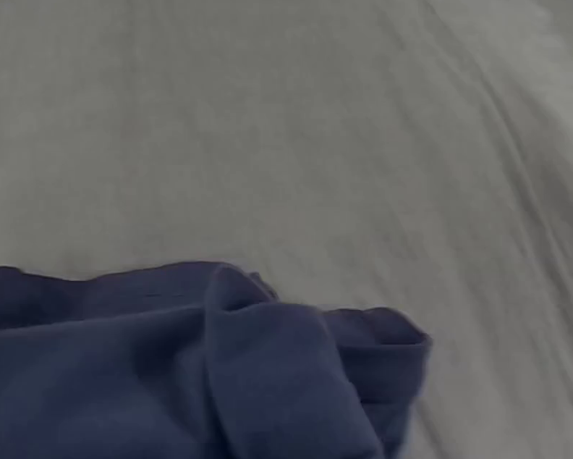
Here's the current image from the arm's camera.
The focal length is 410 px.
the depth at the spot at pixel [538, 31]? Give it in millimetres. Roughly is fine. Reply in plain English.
I'd say 368 mm.

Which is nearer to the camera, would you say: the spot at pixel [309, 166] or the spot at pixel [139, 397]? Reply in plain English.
Going with the spot at pixel [139, 397].

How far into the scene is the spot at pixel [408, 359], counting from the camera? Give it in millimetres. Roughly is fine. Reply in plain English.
About 138 mm from the camera.

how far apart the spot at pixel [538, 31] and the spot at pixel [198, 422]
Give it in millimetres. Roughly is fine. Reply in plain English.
That's roughly 482 mm.

